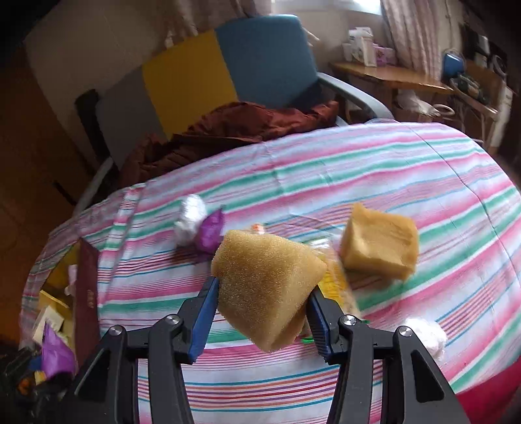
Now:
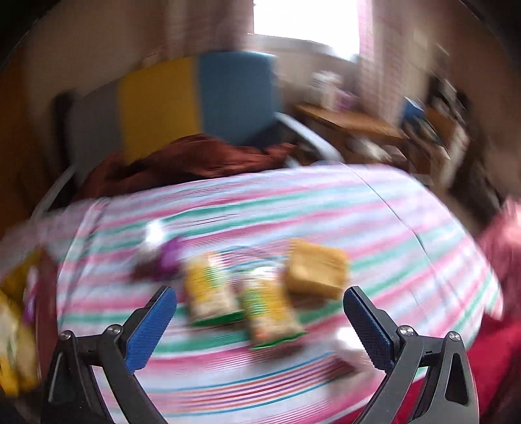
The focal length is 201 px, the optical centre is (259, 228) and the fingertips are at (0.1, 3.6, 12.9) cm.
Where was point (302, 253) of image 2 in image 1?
[362, 221]
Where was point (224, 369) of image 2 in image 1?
[269, 363]
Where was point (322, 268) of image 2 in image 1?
[386, 240]
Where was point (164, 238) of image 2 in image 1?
[205, 213]
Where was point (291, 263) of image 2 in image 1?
[349, 235]
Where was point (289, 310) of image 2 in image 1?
[347, 295]
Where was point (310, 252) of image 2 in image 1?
[371, 221]
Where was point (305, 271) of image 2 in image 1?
[366, 244]
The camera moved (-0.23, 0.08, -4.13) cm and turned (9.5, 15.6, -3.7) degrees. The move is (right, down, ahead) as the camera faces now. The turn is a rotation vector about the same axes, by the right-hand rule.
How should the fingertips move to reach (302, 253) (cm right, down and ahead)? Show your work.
Match in image 1: (362, 221)
Lens distortion: small
Corrected for the turn = (362, 221) rotated by (-9.5, -15.6, 3.7) degrees = (300, 258)
Shift in y = 258 - 253 = 5 px, too small to triangulate
Depth ≈ 22.7 cm
Right of the camera ≈ 5.0 cm
Down from the camera ≈ 2.9 cm
Offset = (right, down, depth) - fingertips = (5.0, 2.9, 22.7) - (0.1, 3.6, 12.9) = (4.9, -0.7, 9.8) cm
Between the fingers? no
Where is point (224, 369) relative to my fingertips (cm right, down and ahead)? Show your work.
Match in image 1: (269, 363)
Lens distortion: too large to triangulate
Depth ≈ 17.1 cm
Right of the camera ≈ -3.7 cm
Down from the camera ≈ 14.9 cm
Offset = (right, down, depth) - fingertips = (-3.7, 14.9, 17.1) - (0.1, 3.6, 12.9) = (-3.8, 11.3, 4.2) cm
Between the fingers? no
